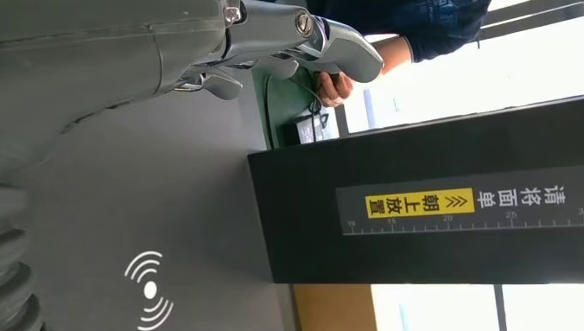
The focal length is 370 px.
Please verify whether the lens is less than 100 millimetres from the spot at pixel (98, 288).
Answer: No.
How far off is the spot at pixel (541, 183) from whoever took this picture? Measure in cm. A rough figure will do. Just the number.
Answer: 30
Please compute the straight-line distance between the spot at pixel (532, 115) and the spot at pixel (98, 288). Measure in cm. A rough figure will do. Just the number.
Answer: 34
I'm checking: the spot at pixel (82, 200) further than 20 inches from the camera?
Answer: No.
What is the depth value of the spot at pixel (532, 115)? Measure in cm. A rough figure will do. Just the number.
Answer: 30
